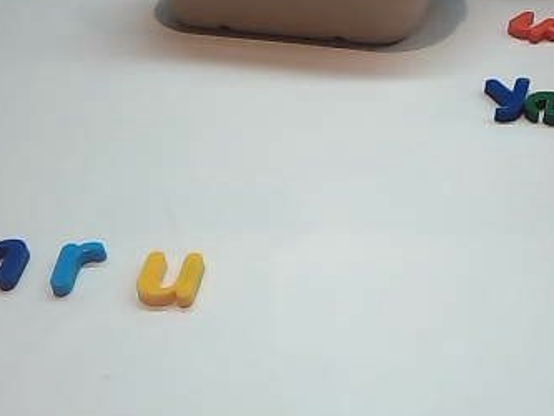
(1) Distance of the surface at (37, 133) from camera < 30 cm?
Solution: No.
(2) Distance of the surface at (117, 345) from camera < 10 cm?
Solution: No.
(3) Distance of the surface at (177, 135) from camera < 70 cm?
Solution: Yes.
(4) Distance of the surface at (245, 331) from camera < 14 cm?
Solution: No.
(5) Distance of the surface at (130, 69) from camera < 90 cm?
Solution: Yes.
